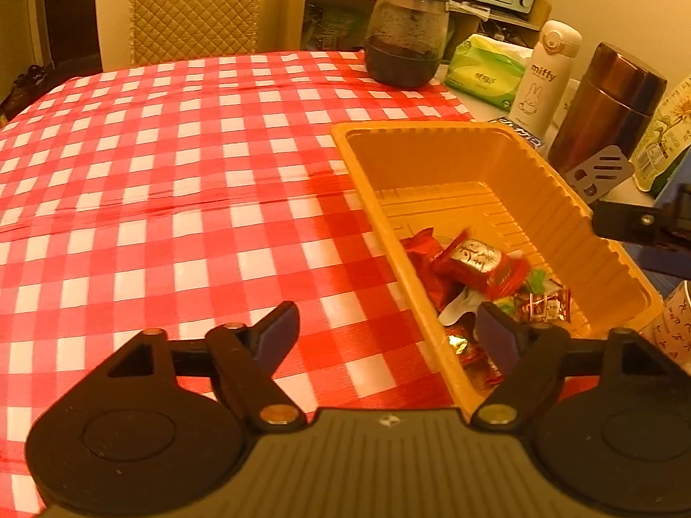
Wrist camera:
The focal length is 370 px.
the dark red snack at pixel (469,260) real width	3 centimeters.
the dark red snack at pixel (469,260) to the orange plastic tray at pixel (452,177) dist	17 centimeters.
camera range to the orange plastic tray	41 centimeters.
